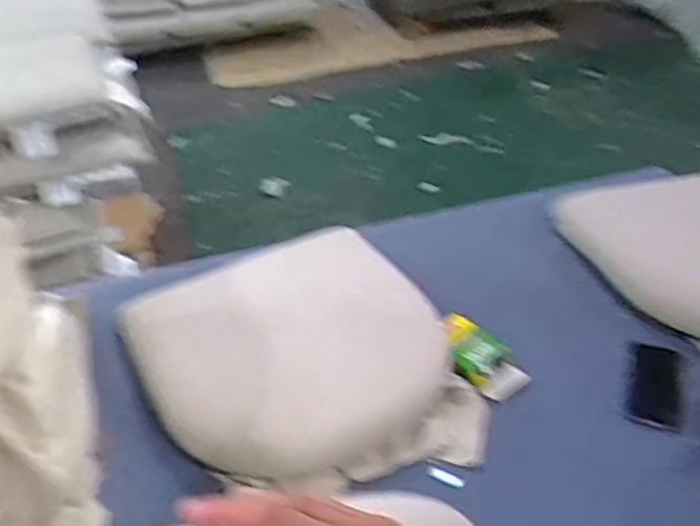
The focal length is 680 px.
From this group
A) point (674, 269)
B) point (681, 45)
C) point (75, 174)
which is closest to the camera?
point (674, 269)

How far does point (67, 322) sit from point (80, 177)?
75.9cm

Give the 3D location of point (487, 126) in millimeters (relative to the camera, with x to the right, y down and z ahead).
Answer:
(544, -540, 2707)

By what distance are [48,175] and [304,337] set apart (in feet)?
3.082

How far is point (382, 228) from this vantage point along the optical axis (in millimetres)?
1337

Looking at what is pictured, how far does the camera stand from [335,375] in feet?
3.212

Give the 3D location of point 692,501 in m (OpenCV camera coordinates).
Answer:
(0.437, 0.304, 0.871)

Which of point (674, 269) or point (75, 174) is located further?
point (75, 174)

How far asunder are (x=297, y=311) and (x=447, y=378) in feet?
0.804

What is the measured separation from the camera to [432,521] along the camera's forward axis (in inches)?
20.81

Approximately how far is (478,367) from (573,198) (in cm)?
41.0

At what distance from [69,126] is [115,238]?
463 mm

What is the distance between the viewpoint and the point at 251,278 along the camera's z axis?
1087mm

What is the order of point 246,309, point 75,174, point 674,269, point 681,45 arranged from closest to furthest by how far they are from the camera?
point 246,309
point 674,269
point 75,174
point 681,45

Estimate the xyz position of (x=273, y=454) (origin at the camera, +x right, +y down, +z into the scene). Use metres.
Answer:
(-0.101, 0.255, 0.906)

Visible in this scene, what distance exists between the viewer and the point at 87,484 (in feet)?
3.026

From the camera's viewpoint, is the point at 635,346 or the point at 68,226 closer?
the point at 635,346

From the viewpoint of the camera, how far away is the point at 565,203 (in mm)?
1247

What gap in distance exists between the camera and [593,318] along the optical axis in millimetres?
1101

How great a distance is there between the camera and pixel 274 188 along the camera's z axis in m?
2.794

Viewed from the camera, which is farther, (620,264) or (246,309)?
(620,264)

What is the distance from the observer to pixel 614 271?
1.309 meters

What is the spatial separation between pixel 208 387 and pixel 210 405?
25 millimetres
